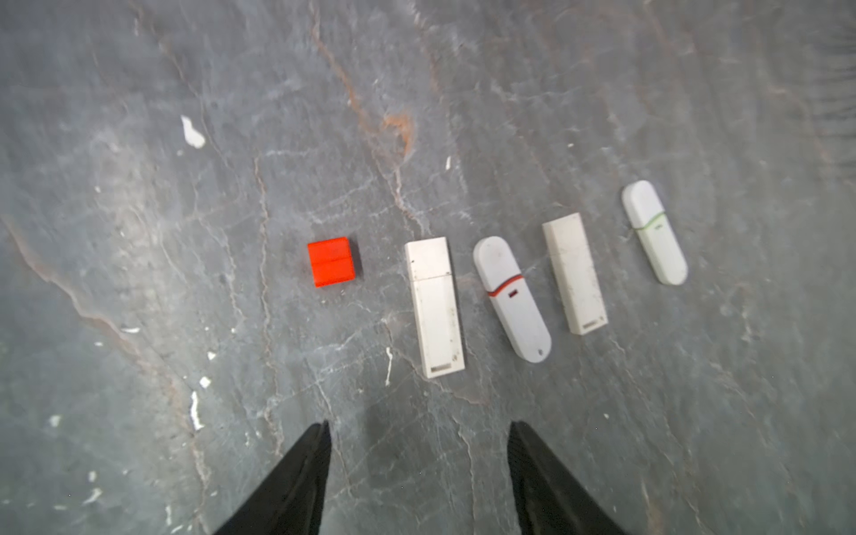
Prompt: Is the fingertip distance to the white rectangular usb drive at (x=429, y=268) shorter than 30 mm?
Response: no

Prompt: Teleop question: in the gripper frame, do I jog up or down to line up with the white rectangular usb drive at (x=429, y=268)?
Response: up

